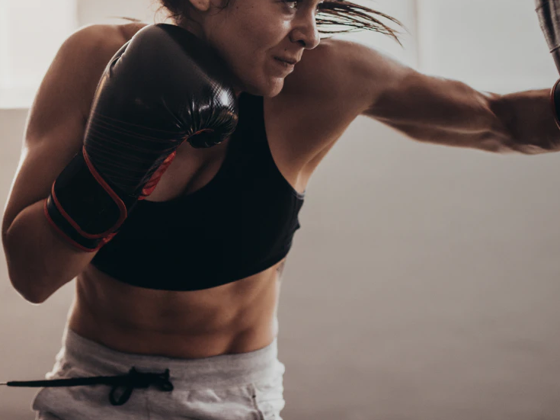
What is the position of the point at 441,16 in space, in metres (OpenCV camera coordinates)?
(0.49, -0.59, 2.49)

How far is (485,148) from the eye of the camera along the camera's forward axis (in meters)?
1.39

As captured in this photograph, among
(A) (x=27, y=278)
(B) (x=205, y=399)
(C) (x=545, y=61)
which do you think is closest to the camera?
(A) (x=27, y=278)

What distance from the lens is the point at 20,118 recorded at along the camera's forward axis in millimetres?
3086

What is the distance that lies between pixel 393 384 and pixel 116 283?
1.43m

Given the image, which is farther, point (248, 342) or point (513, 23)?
point (513, 23)

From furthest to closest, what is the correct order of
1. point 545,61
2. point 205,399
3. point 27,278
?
point 545,61, point 205,399, point 27,278

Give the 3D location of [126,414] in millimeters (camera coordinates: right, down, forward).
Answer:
(-235, 314, 1321)

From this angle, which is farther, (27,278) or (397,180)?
(397,180)

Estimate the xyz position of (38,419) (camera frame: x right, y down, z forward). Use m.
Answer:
(-0.38, 0.33, 1.36)

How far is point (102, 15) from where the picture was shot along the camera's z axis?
303 cm

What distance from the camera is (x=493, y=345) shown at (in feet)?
7.93

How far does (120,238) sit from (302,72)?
39cm

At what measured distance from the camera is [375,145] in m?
2.52

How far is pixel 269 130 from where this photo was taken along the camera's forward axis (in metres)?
1.30

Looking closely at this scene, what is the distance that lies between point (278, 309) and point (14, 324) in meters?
1.07

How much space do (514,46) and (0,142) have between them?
1877 millimetres

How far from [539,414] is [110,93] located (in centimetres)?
177

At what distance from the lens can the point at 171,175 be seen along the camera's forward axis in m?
1.29

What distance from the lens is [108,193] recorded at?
105 cm

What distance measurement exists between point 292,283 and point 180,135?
5.42 ft

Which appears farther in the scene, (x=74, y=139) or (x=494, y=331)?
(x=494, y=331)

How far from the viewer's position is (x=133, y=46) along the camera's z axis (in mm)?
1093
